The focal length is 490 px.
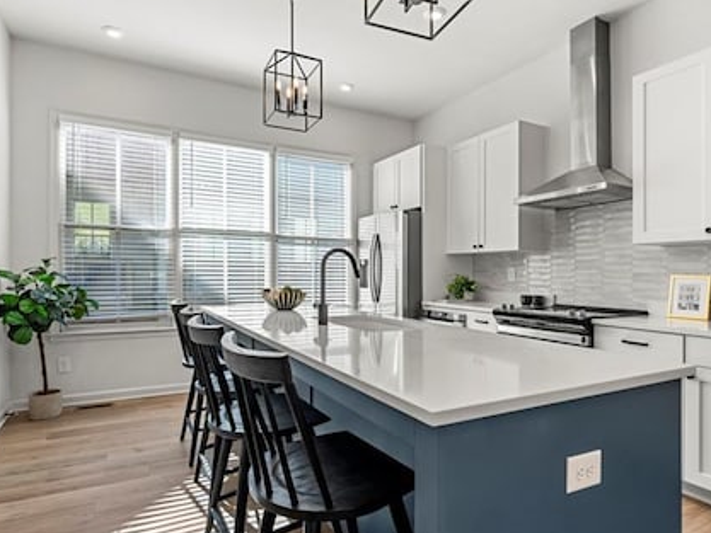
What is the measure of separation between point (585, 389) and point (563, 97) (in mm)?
3558

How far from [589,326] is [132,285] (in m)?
3.81

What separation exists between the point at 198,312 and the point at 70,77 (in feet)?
9.53

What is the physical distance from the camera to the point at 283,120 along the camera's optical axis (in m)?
5.18

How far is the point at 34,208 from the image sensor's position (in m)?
4.13

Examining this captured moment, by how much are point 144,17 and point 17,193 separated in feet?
5.82

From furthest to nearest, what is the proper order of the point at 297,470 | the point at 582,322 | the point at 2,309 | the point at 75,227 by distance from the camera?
the point at 75,227, the point at 2,309, the point at 582,322, the point at 297,470

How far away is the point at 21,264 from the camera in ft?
13.4

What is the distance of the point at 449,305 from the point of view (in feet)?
14.2

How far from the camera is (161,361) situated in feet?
14.9

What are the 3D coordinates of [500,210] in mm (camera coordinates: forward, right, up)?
(4201, 1247, 479)

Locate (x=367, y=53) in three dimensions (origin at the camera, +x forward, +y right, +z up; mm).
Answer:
(4245, 103, 1824)

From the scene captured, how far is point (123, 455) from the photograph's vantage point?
3042 millimetres

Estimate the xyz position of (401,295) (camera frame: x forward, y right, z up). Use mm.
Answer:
(4697, 445, -284)

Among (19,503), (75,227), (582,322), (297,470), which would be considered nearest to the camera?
(297,470)

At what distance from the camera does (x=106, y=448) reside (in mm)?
3163

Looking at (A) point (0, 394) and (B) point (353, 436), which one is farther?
(A) point (0, 394)

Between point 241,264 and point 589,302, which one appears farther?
point 241,264

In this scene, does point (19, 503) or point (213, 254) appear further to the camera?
point (213, 254)

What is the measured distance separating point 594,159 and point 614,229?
53 cm

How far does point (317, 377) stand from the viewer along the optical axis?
5.04 ft

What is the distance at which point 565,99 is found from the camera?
4.02m

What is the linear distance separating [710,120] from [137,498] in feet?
11.9
